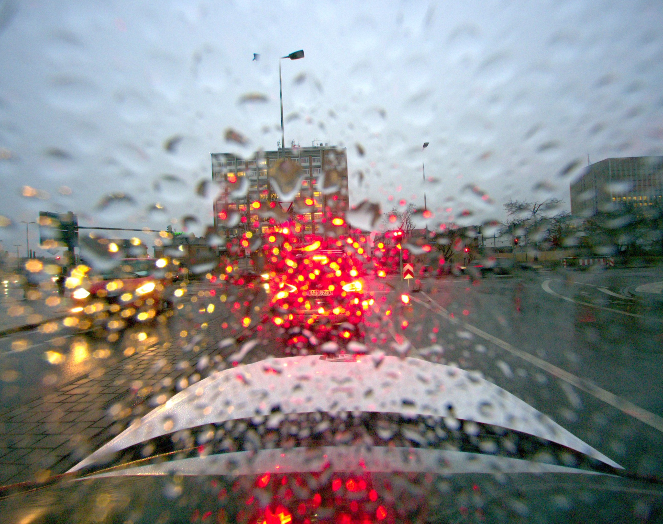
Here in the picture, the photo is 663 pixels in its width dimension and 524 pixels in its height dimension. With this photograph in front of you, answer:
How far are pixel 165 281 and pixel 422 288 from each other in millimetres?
10675

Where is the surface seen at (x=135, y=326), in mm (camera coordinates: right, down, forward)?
(-5920, 1935, 7326)

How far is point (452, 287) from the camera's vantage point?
38.7 ft

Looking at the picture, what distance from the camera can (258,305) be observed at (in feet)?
26.9

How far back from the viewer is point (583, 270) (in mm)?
22284

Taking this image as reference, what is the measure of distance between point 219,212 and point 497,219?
7481 cm

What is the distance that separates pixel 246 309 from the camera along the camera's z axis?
755cm

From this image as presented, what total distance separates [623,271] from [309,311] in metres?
29.6

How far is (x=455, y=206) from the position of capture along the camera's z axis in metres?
11.8

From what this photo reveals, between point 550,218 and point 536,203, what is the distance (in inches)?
158

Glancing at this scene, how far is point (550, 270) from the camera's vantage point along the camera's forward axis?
71.9 ft

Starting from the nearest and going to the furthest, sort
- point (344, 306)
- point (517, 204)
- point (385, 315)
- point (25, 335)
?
point (344, 306)
point (25, 335)
point (385, 315)
point (517, 204)

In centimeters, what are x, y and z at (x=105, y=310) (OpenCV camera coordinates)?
(-652, 140, 702)

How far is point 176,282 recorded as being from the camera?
8349 millimetres

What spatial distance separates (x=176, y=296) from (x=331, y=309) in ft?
20.5

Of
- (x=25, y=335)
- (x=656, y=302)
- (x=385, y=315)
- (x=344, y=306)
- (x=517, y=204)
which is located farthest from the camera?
(x=517, y=204)

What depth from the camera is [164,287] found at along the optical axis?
8.11m

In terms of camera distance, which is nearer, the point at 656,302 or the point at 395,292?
the point at 656,302

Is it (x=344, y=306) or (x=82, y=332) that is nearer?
(x=344, y=306)

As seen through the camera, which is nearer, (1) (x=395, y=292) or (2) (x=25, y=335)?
(2) (x=25, y=335)

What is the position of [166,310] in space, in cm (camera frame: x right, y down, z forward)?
(-547, 160, 800)

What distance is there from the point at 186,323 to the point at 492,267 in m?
18.5

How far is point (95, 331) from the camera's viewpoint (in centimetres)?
684
